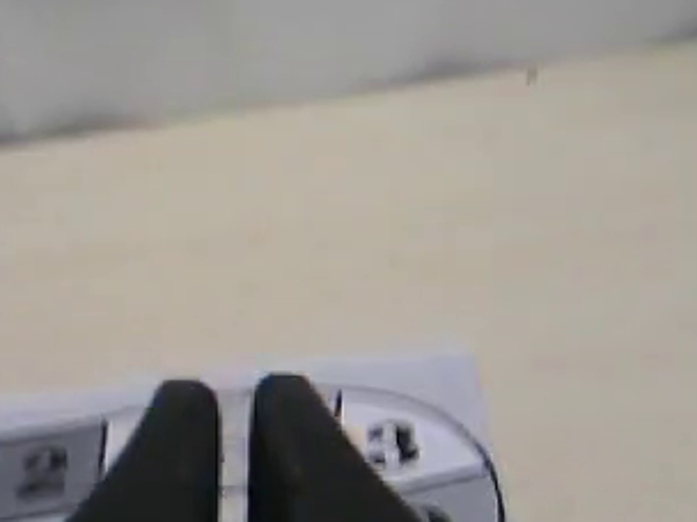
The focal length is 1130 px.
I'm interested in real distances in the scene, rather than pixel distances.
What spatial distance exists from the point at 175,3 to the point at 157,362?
230 mm

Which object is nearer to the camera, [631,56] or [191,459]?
[191,459]

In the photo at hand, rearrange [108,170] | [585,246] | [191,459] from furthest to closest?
1. [108,170]
2. [585,246]
3. [191,459]

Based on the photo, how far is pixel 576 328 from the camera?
473 mm

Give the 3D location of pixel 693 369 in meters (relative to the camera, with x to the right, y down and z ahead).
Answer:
(0.127, 0.040, 0.448)

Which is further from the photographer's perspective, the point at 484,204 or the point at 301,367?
the point at 484,204

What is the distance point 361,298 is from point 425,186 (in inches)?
3.59

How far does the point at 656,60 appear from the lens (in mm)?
644

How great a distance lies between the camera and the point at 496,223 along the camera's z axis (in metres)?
0.536

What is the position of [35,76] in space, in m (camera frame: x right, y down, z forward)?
(-0.180, -0.106, 0.632)

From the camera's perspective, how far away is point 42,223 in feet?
1.901

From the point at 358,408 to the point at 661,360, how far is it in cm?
11.5

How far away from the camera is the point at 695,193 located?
0.540 m

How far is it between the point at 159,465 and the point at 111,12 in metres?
0.553

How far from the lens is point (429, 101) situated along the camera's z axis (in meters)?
0.637

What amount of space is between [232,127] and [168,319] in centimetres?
17.2

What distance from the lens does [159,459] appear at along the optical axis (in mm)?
96

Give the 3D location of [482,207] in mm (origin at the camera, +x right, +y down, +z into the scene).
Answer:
(63, -26, 548)

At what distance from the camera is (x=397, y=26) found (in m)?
0.636

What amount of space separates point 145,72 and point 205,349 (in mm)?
219

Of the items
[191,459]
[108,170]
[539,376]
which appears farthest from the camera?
[108,170]

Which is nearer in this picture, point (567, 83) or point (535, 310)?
point (535, 310)

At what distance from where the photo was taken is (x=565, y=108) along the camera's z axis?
0.613 m
